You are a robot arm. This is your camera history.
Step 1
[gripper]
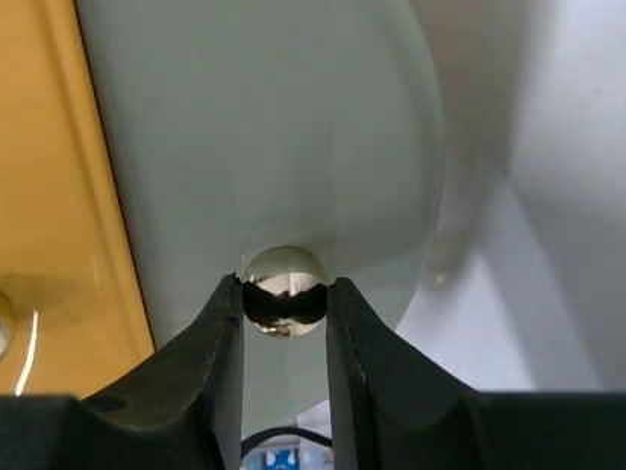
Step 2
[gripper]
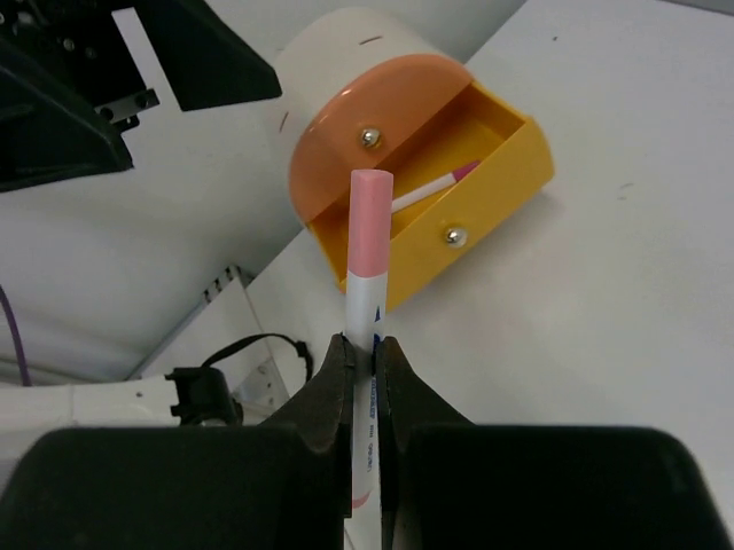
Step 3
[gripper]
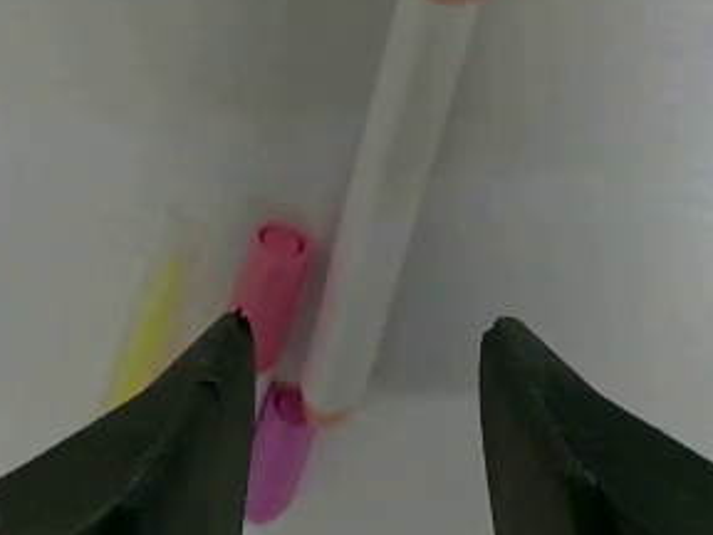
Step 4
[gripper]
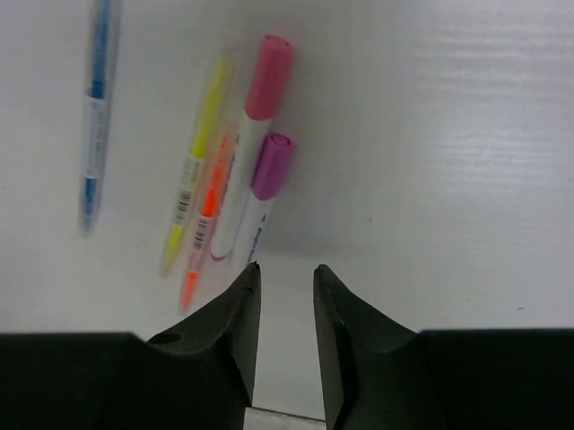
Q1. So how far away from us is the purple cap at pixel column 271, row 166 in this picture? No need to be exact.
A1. It's 158 millimetres away.

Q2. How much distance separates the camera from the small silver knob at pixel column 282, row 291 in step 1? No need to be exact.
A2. The camera is 144 millimetres from the small silver knob at pixel column 282, row 291 in step 1.

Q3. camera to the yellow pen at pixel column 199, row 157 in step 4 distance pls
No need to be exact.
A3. Roughly 166 millimetres.

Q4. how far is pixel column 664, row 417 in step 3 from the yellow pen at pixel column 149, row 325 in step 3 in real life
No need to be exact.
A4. I get 104 millimetres.

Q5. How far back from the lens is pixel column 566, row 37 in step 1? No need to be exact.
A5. 128 millimetres, roughly.

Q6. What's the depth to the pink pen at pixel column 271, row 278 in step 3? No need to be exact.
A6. It's roughly 186 millimetres from the lens.

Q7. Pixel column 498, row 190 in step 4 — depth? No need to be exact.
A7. About 150 millimetres from the camera.

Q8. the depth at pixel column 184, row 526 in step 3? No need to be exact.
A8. Looks like 93 millimetres.

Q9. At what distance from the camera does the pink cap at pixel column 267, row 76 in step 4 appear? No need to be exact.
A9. It's roughly 135 millimetres from the lens.

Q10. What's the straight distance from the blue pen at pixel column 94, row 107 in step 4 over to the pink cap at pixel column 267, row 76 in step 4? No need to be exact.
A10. Roughly 86 millimetres.

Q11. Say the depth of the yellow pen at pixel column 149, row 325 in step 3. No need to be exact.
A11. The camera is 202 millimetres from the yellow pen at pixel column 149, row 325 in step 3.

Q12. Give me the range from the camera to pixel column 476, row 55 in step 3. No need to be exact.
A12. The depth is 159 millimetres.

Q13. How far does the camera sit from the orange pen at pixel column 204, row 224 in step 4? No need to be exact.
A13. Approximately 191 millimetres.

